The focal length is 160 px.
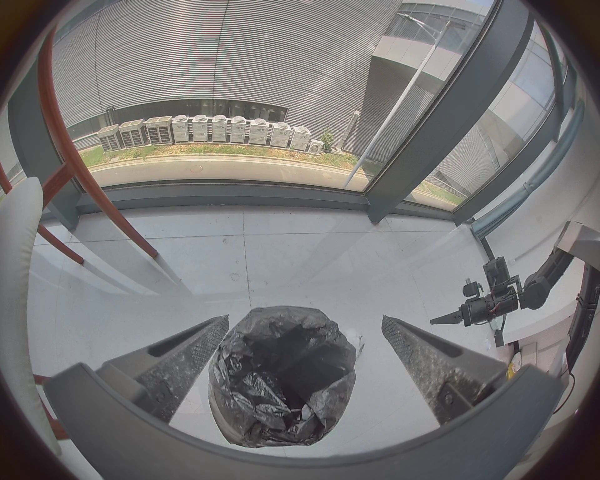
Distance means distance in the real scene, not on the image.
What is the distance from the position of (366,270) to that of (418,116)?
72.4cm

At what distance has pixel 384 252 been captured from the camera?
2.424 ft

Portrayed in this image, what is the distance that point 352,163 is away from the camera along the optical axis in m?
0.691

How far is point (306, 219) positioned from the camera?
683 millimetres

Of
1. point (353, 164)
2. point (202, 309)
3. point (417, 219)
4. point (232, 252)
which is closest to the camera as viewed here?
point (202, 309)

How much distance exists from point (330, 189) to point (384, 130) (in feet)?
1.204

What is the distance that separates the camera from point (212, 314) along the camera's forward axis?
404 mm

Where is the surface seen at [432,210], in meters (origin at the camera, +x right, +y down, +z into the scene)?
(1.134, -0.250, 1.133)

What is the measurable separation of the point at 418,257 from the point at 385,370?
0.643 metres

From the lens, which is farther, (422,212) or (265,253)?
(422,212)

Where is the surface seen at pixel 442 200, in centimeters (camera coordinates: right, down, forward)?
(130.3, -35.8, 115.9)

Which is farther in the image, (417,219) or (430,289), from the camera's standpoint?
(417,219)

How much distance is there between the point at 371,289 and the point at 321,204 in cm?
42.8

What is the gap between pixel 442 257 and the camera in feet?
3.034

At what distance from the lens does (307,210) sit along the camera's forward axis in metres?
0.714

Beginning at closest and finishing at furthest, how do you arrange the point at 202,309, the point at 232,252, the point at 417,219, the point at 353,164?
the point at 202,309, the point at 232,252, the point at 353,164, the point at 417,219

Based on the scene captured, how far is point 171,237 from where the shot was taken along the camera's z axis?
0.462 meters

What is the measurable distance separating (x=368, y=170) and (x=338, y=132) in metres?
0.273

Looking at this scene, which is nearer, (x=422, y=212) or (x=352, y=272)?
(x=352, y=272)

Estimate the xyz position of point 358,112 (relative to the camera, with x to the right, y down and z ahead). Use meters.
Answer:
(0.219, -0.474, 0.487)

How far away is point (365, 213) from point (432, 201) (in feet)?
2.725

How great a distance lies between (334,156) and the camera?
2.101 feet

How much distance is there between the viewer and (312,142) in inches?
22.40
